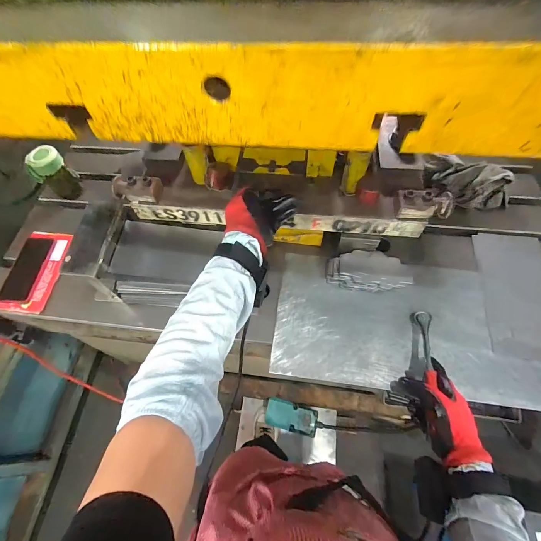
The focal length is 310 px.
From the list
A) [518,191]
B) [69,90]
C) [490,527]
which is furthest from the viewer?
[518,191]

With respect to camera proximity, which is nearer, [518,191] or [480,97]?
[480,97]

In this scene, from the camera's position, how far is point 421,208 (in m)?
0.540

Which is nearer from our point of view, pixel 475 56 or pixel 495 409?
pixel 475 56

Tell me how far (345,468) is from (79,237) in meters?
1.348

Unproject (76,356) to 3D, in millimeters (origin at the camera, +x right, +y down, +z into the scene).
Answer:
(-918, 405, 1438)

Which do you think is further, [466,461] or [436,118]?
[466,461]

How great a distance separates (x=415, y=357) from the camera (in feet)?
1.895

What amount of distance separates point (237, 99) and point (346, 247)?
17.03 inches

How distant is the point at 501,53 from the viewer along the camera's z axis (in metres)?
0.206

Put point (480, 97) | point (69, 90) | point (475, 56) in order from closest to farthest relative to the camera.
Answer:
point (475, 56)
point (480, 97)
point (69, 90)

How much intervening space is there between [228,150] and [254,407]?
1.084m

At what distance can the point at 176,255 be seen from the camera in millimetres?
659

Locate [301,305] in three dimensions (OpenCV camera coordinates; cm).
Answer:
(6.4, 7.2, 63.8)

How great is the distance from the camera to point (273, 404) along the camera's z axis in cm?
120.2

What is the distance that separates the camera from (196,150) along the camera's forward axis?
57.1 centimetres

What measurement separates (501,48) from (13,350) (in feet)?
4.629

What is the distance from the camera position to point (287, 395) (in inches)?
49.43

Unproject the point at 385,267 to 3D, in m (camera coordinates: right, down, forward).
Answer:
(0.230, -0.007, 0.620)

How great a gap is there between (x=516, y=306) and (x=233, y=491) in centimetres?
61.7

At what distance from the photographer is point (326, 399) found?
127.1 centimetres

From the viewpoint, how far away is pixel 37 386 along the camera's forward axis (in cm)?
119.1

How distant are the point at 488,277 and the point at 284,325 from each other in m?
0.436
